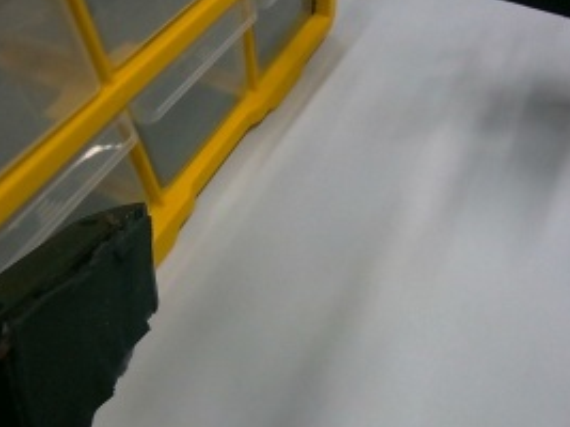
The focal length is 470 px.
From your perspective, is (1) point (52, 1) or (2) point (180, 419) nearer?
(1) point (52, 1)

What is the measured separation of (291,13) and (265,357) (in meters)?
0.270

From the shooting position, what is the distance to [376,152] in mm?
356

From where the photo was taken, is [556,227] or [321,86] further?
[321,86]

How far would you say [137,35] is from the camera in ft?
0.766

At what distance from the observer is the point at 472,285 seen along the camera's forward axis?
0.287m

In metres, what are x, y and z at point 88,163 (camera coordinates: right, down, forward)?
(-0.088, -0.023, 0.221)

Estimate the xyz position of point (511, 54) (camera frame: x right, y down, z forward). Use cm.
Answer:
(22.0, -15.5, 42.5)

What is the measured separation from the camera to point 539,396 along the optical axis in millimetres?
246

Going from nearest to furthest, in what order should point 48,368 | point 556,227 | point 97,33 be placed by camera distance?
1. point 48,368
2. point 97,33
3. point 556,227

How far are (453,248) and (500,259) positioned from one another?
0.032 meters

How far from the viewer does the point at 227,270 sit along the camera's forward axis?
0.302 m

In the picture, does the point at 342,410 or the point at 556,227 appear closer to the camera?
the point at 342,410

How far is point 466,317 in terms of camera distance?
27.6 cm

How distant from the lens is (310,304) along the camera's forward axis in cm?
28.6

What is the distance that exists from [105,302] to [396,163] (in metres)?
0.299

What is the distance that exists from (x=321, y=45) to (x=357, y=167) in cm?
15.4

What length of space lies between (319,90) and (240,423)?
269 mm

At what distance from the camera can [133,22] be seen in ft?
0.747

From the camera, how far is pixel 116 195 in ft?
0.865

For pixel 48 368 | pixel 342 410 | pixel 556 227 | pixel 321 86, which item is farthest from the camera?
pixel 321 86

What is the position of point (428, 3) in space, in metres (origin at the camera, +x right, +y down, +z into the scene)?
(0.153, -0.226, 0.477)

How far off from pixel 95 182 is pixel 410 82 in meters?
0.287
